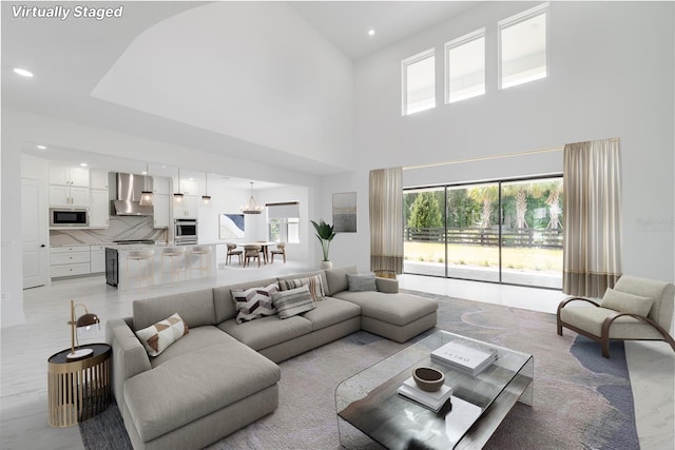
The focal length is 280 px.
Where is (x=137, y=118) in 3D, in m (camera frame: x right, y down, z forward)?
(-2.79, -1.49, 3.93)

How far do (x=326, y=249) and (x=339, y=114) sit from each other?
11.6ft

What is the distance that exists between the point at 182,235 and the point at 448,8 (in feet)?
31.1

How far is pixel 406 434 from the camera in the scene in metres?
1.49

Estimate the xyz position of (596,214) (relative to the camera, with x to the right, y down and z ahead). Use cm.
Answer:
(416, -17, 452)

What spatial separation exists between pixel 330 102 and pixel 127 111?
4.31 metres

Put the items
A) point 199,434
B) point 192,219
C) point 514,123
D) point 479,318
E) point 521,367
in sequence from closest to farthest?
point 199,434 < point 521,367 < point 479,318 < point 514,123 < point 192,219

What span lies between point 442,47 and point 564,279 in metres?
5.15

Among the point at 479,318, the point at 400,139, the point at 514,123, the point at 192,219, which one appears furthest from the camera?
the point at 192,219

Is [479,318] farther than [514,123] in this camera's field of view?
No

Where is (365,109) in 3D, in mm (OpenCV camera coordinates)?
(721, -2991, 7250)

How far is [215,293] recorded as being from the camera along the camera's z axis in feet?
9.68

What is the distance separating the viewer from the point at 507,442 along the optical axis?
5.90ft

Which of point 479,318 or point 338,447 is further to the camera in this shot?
point 479,318

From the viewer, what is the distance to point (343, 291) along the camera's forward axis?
4168 mm

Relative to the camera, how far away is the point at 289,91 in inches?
227

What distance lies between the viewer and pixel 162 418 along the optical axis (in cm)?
153

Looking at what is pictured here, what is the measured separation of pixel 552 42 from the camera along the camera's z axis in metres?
4.83

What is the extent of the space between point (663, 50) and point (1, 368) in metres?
8.91

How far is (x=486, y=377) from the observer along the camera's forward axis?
1.99m

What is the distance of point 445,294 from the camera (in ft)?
17.6

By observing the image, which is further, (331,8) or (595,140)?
(331,8)

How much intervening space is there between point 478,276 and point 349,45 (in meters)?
6.38
